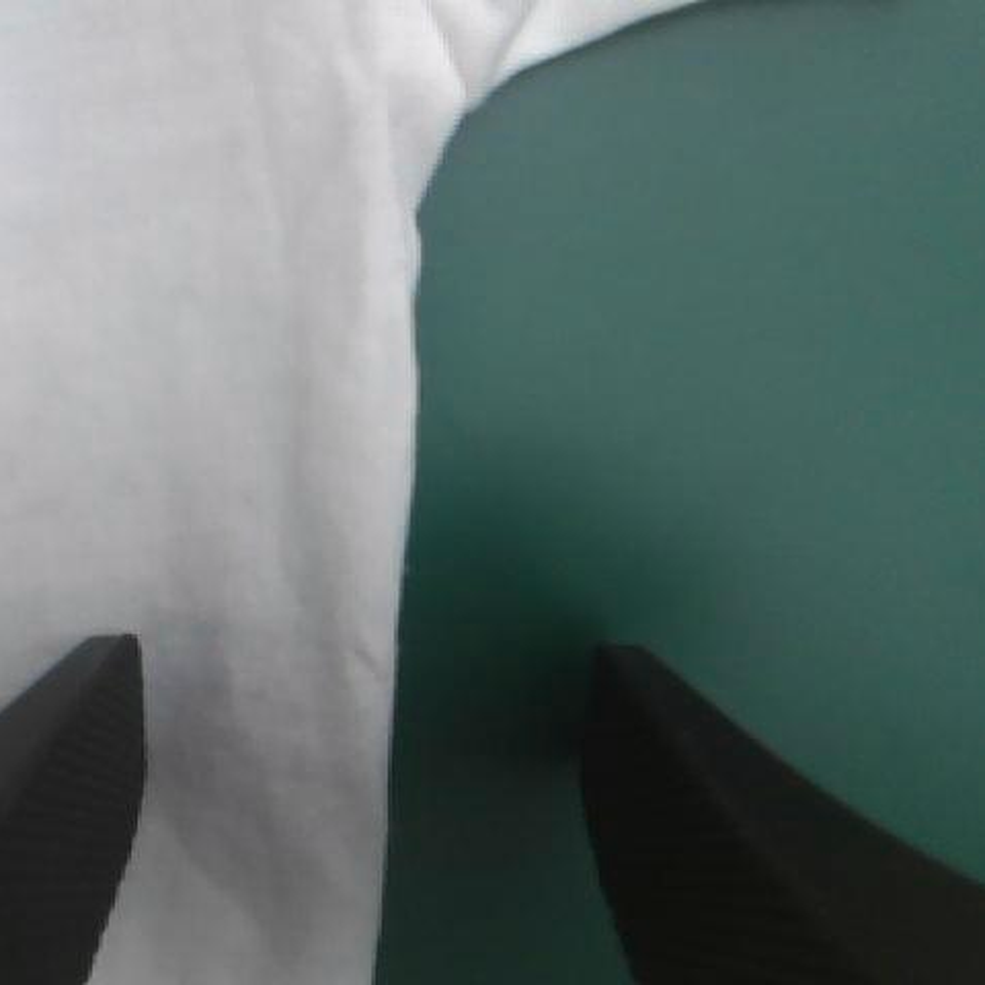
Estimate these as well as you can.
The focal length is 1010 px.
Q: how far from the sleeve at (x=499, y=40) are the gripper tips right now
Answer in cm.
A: Around 8.1 cm to the sleeve at (x=499, y=40).
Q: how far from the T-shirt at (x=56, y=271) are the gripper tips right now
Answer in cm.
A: Around 6.5 cm to the T-shirt at (x=56, y=271).
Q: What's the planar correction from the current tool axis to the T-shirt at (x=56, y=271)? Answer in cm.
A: Shift 3.7 cm left and 5.0 cm up.
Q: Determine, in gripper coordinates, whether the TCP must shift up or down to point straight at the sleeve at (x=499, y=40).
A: Move the gripper up.
